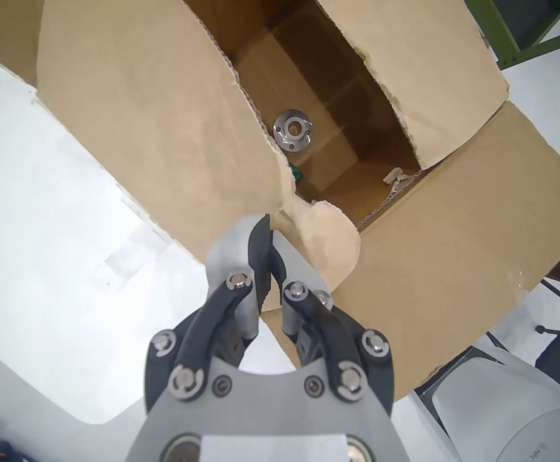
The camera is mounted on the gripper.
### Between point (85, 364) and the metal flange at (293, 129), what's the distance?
Looks like 20.5 in.

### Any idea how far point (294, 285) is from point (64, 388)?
~21.2 in

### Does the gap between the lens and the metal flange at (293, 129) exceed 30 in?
Nope

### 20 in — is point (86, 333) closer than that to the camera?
Yep

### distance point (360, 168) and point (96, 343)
19.7 in

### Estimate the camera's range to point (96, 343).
About 13.1 in.

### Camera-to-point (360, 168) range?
11.6 in from the camera.

